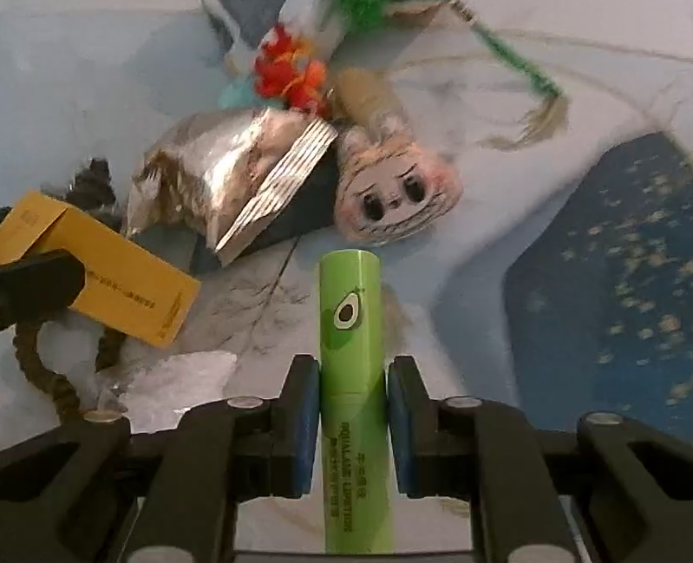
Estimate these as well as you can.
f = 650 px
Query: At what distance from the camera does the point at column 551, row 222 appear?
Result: ~27.2cm
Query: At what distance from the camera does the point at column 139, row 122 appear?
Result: ~35.4cm
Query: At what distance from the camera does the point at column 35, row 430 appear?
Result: ~27.6cm
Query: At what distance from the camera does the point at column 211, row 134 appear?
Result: ~27.3cm
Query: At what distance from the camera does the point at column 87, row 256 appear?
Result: ~20.9cm
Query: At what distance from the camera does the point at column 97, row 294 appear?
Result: ~21.7cm
